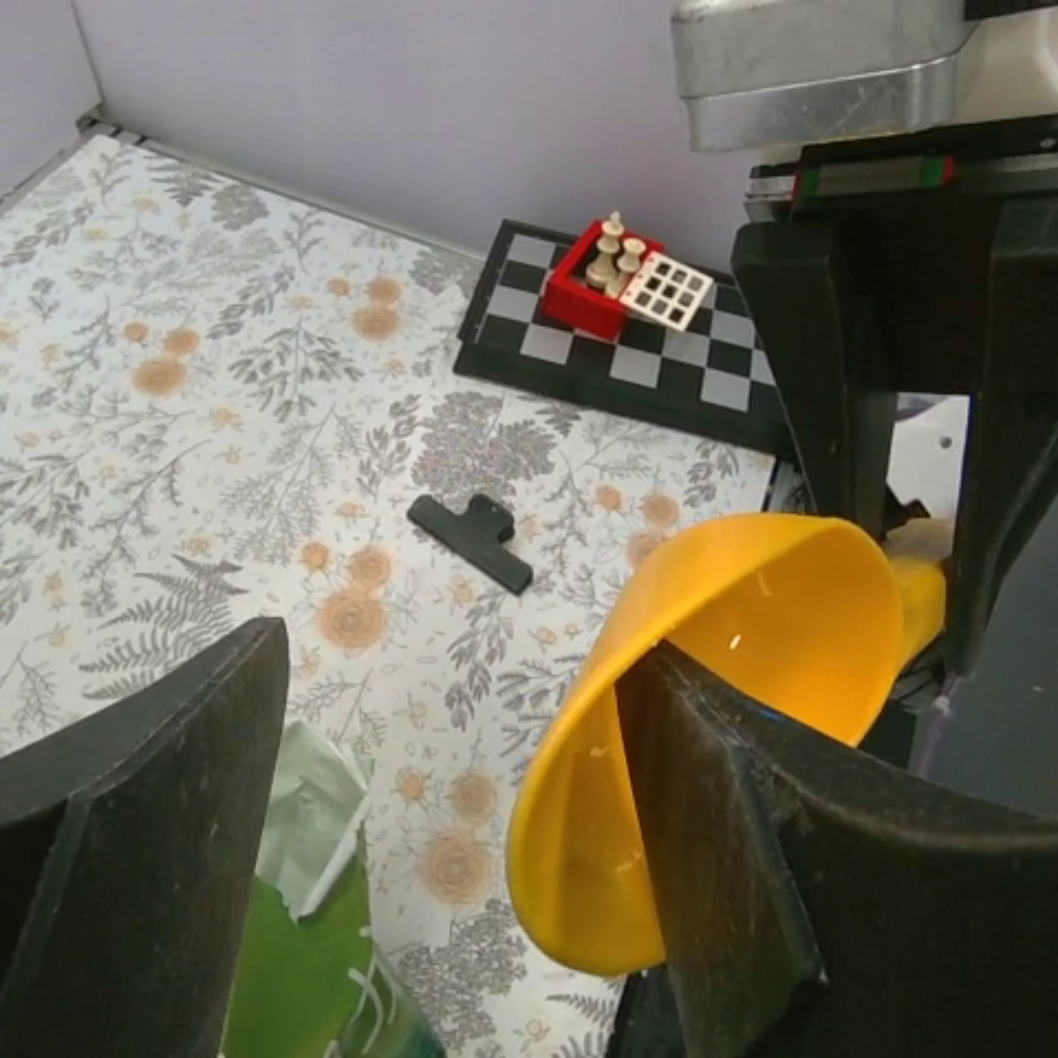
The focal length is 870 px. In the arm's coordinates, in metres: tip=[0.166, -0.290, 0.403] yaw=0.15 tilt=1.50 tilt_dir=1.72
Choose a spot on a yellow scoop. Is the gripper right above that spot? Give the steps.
Yellow scoop: pixel (787, 605)
Where the gripper would land: (389, 988)
Offset right in the picture ≈ 0.071 m
Offset up in the picture ≈ 0.021 m
Picture right, in the arm's axes = (cos(yaw), sin(yaw)) = (cos(0.15), sin(0.15)) = (0.989, 0.149)
Picture up, in the arm's axes = (-sin(yaw), cos(yaw)) = (-0.149, 0.989)
Move = offset right × picture right + offset up × picture up = 0.071 × (0.989, 0.149) + 0.021 × (-0.149, 0.989) = (0.067, 0.031) m
New position = tip + move = (0.166, -0.290) + (0.067, 0.031) = (0.233, -0.259) m
Length of the move = √(0.067² + 0.031²) = 0.074 m
Lined up (within 0.02 m)? 0.074 ≥ 0.02, so no
